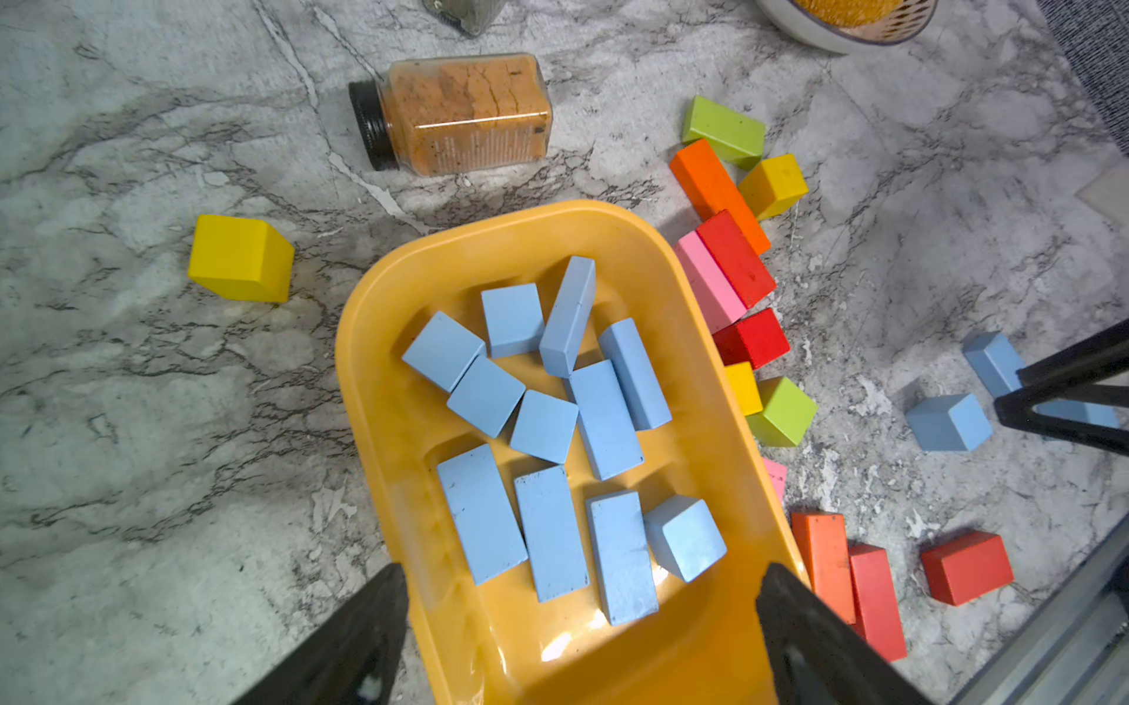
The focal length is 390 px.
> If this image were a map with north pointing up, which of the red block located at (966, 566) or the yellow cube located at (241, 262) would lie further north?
The yellow cube.
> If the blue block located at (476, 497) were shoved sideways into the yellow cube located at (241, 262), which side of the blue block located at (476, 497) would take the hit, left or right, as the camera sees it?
Left.
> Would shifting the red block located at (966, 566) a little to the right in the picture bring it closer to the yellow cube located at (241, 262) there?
No.
